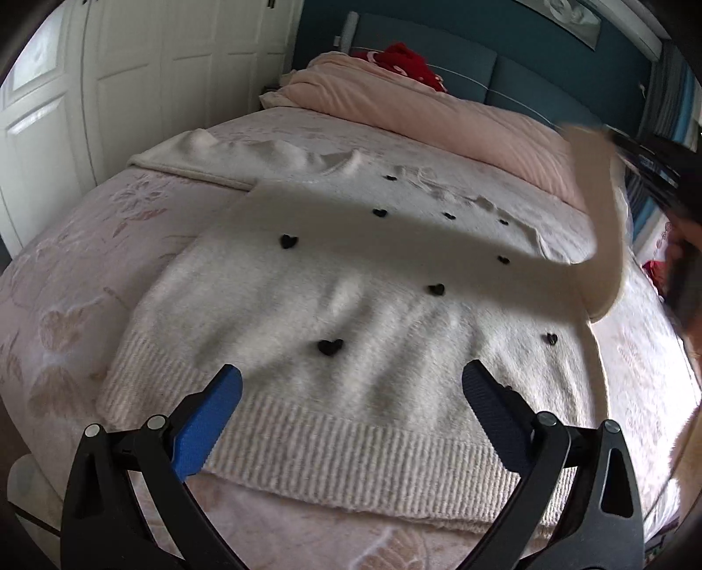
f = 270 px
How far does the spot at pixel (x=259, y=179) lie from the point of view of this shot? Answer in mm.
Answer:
It's about 338 mm away.
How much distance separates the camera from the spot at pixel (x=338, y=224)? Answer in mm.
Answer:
About 301 mm from the camera.
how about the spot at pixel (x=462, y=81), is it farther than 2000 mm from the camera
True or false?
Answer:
false
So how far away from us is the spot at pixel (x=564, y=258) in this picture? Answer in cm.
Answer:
Looks like 40.9 cm.
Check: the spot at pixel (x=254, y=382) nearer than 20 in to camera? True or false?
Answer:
true
